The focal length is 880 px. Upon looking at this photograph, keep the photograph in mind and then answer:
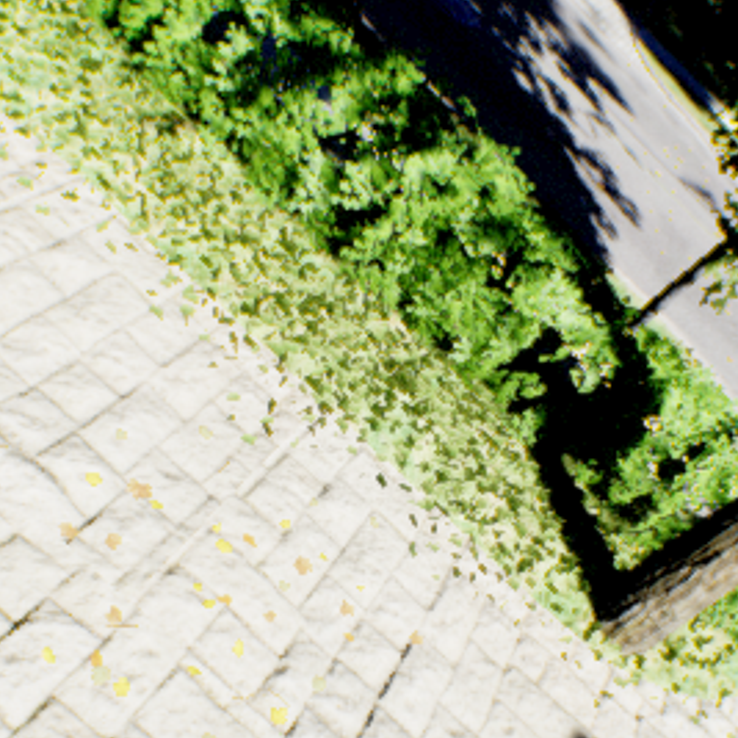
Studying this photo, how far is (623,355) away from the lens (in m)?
7.73

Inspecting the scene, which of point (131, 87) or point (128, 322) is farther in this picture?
point (131, 87)

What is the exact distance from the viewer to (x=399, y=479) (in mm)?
6825

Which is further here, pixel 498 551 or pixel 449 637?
pixel 498 551

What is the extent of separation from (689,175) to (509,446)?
1087 centimetres

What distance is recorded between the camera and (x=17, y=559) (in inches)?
182

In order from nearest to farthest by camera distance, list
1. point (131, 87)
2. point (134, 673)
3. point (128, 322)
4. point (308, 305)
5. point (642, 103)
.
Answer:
point (134, 673)
point (128, 322)
point (308, 305)
point (131, 87)
point (642, 103)

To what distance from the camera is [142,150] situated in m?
7.48

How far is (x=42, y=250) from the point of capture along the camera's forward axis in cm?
621

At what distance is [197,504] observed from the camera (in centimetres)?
555

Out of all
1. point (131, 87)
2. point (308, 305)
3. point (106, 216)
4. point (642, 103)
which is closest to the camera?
point (106, 216)

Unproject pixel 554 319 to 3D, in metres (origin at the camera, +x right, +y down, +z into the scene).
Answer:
(1.63, -0.39, 7.90)

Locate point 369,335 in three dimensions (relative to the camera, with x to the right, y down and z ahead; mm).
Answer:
(4, -239, 7767)

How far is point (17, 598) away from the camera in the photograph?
4.49m

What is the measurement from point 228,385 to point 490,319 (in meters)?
2.63

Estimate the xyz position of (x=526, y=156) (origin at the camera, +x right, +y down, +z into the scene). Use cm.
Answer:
(217, -282, 1267)

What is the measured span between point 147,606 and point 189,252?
10.3 feet

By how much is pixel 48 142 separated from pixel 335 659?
4.42m

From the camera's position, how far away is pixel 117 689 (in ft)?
14.6

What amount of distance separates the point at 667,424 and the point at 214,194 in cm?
464

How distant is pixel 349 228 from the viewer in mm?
8317

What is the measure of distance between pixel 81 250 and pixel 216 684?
327 cm

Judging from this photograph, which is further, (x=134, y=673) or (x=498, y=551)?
(x=498, y=551)
